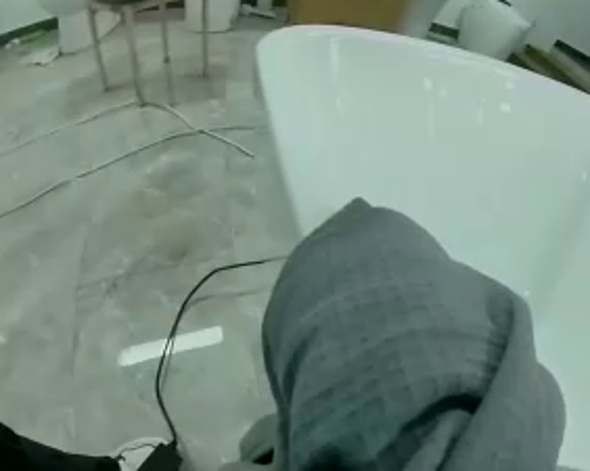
Say how much deeper the spot at pixel 538,34 sits than the spot at pixel 507,128. Use centimetres. Number only.
191.1
I need the depth offset of the spot at pixel 241,302 relative to the spot at pixel 526,193, please. Use centimetres. Number only.
30.6
distance the spot at pixel 141,354 and the spot at pixel 241,302
Use centimetres. Number only.
25.8
Camera-to-spot at pixel 199,300 range? Use centimetres. Number only.
79.6
I need to know: is the spot at pixel 141,354 over 140cm from the camera?
No
Need depth of the spot at pixel 218,199 from the camera. Use centimetres. Number only.
99.7
